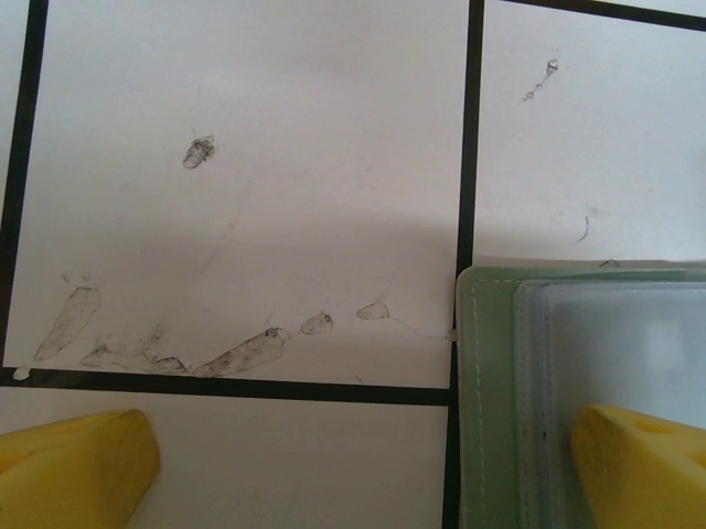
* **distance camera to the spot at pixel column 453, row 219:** 103 mm
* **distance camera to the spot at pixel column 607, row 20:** 112 mm
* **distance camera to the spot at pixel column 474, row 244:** 103 mm
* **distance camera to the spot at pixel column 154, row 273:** 94 mm
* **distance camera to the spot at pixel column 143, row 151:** 96 mm
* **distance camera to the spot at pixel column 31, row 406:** 90 mm
